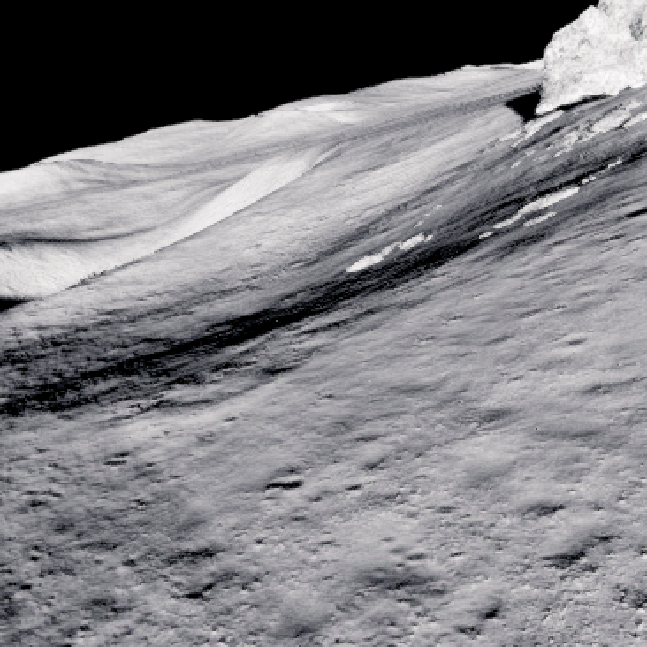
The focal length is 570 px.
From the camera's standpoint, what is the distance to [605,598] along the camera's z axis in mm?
7469

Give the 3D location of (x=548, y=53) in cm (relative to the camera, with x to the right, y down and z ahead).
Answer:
(1553, -1893, 4465)

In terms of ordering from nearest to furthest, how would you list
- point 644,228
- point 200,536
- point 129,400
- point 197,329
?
point 200,536 < point 644,228 < point 129,400 < point 197,329

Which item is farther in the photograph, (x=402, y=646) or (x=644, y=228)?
(x=644, y=228)

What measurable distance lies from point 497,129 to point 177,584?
160 feet

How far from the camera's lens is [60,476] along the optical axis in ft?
52.1

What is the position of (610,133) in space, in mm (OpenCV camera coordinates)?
(14347, -9547, 32339)

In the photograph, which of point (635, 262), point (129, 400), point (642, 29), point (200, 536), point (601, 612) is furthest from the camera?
point (642, 29)

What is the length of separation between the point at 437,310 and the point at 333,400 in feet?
16.2

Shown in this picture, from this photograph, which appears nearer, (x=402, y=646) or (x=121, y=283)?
(x=402, y=646)

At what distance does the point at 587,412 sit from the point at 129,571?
9185 mm

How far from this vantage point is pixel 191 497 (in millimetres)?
12593

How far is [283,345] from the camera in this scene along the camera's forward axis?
20902 mm

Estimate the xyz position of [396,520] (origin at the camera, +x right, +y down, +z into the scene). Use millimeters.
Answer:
(1214, 3426, 9818)

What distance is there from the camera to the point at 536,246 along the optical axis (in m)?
19.4

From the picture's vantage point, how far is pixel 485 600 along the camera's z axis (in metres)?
7.90

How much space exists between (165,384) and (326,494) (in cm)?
1229

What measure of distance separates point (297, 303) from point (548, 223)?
11.5m

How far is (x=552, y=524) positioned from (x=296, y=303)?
20.4m

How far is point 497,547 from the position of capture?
28.5 ft

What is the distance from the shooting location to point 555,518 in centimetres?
887

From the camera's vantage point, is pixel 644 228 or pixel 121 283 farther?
pixel 121 283

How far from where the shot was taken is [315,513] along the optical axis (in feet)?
34.9
